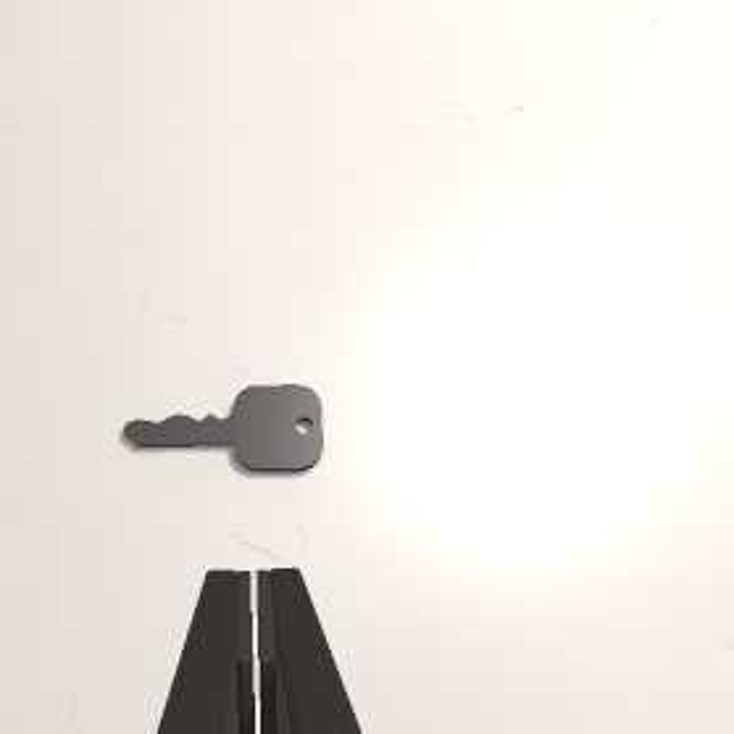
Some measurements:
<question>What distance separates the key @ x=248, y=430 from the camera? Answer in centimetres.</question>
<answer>The camera is separated from the key @ x=248, y=430 by 20.1 cm.</answer>
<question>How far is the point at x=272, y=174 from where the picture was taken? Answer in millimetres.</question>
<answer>From the lens, the point at x=272, y=174 is about 234 mm away.</answer>
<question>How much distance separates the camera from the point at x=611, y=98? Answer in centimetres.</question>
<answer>Seen from the camera, the point at x=611, y=98 lies at a depth of 25.7 cm.</answer>
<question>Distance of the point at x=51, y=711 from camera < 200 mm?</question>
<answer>yes</answer>
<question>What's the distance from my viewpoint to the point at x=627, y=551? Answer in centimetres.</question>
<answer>Relative to the camera, the point at x=627, y=551 sits at a depth of 20.4 cm.</answer>
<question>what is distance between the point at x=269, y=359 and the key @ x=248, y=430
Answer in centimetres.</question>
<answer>The Euclidean distance from the point at x=269, y=359 to the key @ x=248, y=430 measures 2.0 cm.</answer>
